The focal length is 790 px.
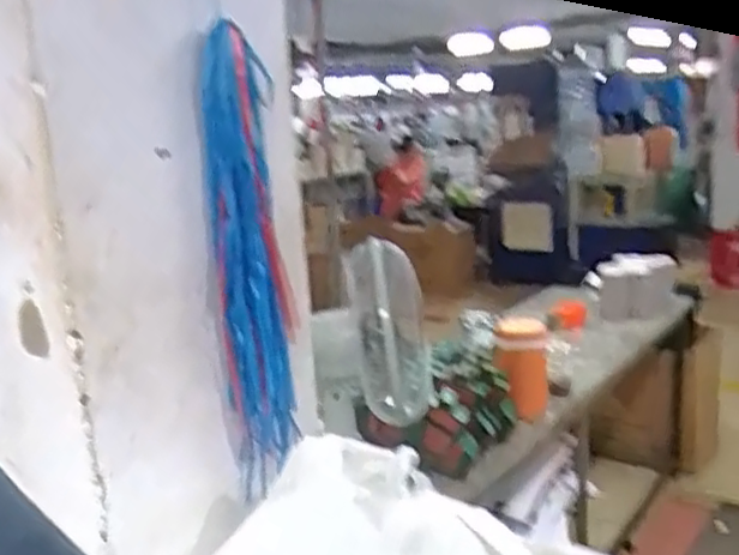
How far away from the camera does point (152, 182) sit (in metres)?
1.109

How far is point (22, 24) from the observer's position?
3.032ft

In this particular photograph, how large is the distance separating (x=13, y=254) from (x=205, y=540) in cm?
48.3

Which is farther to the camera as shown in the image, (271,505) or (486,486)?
(486,486)

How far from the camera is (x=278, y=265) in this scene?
47.20 inches

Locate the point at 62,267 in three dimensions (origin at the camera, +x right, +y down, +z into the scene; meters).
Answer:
(-0.377, -0.012, 0.975)

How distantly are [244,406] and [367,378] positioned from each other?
0.389 metres

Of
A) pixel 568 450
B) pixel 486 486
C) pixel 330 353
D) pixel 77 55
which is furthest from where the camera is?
pixel 568 450

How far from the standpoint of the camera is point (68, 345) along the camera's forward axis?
3.206 feet

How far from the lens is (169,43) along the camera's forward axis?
1.065m

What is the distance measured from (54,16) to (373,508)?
80.8cm

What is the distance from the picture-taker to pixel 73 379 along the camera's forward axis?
0.984m

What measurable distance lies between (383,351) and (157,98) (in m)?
0.626

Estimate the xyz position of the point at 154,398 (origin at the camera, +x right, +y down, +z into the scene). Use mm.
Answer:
(-312, 176, 1147)

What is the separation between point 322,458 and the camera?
103.8 centimetres

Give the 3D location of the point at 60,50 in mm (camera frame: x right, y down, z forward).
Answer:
(-439, -322, 1127)

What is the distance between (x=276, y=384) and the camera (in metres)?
1.202

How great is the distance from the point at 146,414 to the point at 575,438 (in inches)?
60.61

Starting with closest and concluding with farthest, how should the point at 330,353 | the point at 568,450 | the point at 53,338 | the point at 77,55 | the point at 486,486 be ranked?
the point at 53,338 → the point at 77,55 → the point at 330,353 → the point at 486,486 → the point at 568,450

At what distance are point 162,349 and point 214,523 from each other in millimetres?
268

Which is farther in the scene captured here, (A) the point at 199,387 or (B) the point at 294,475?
(A) the point at 199,387

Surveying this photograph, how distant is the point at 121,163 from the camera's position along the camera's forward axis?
112.7cm

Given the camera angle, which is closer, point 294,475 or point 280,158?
point 294,475
